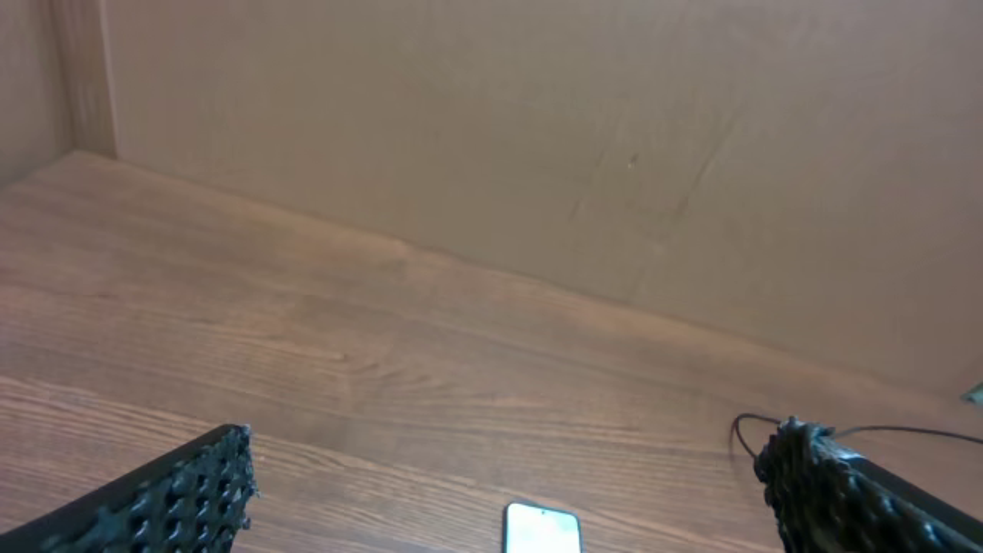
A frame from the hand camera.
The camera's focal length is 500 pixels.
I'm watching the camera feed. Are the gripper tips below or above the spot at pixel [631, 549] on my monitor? above
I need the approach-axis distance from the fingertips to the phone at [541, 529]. approx. 25.0 centimetres
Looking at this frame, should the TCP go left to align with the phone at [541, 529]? no
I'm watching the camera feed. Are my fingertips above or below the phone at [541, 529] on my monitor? above
